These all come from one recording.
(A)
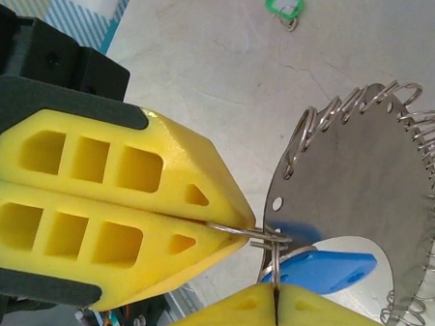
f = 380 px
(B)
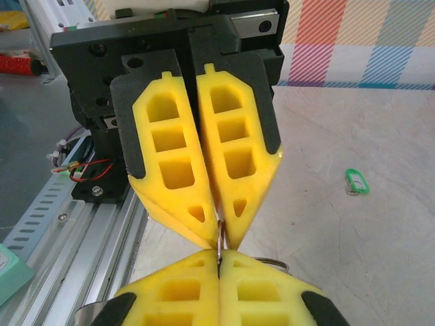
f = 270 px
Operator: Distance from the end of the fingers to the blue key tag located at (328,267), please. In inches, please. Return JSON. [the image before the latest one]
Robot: {"value_in": 1.7}
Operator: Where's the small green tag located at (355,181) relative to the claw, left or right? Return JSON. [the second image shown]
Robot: {"value": "right"}
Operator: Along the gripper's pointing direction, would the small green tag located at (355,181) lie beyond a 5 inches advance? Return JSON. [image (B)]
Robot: {"value": true}
